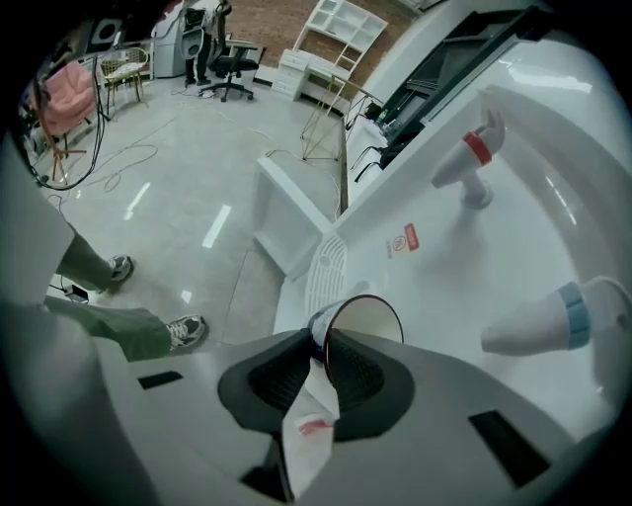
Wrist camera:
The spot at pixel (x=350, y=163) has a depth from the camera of 1.258 meters.
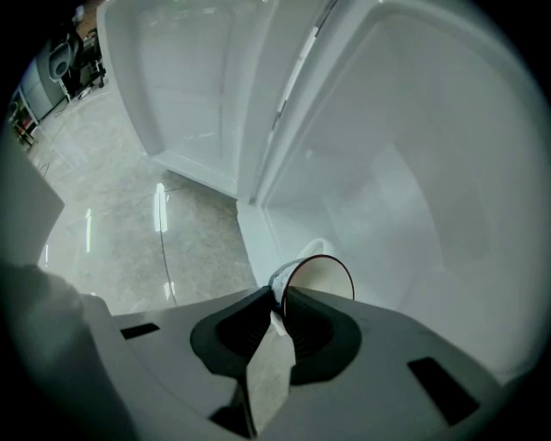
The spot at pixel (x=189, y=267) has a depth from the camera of 0.237 meters.
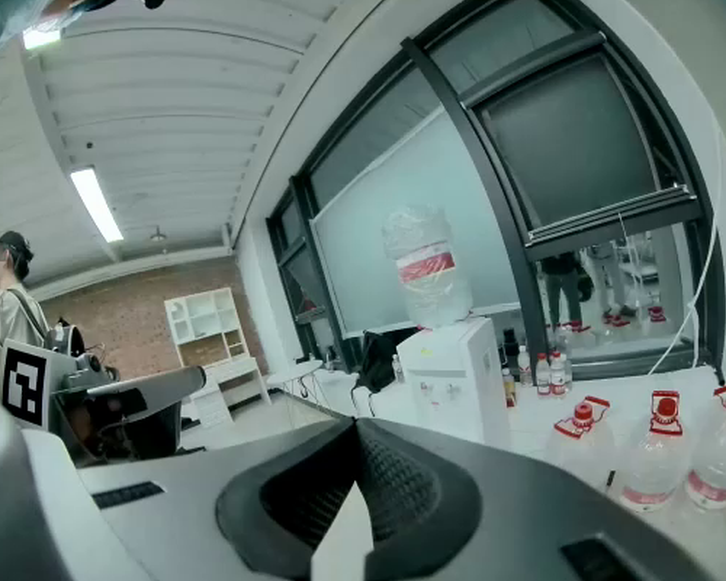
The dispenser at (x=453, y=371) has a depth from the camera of 0.713 meters.
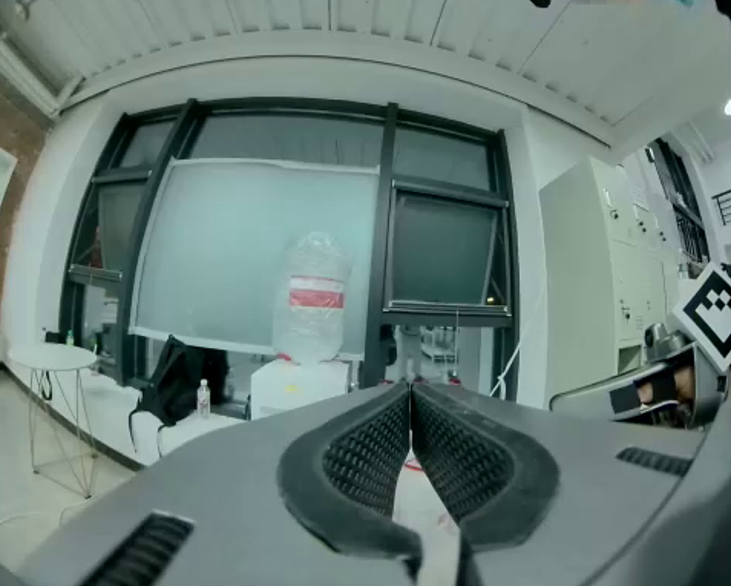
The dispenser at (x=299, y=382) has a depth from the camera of 0.762 meters.
